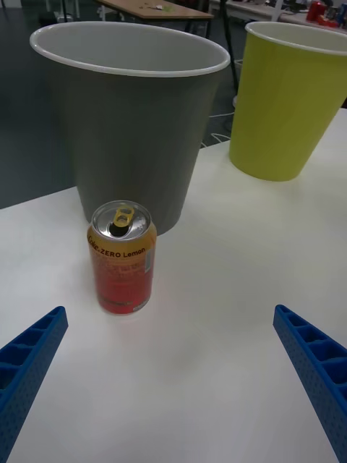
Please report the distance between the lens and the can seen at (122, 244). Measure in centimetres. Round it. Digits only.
25
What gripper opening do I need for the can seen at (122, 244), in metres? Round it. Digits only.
0.06
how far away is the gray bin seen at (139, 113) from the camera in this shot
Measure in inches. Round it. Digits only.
11
